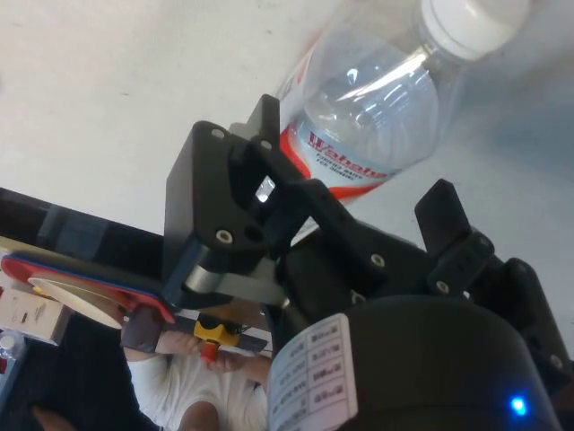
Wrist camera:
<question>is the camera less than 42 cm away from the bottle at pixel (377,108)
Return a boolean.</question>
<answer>True</answer>
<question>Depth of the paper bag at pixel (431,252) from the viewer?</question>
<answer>I can't spot any paper bag.</answer>
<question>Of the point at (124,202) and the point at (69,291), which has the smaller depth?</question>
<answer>The point at (124,202).</answer>
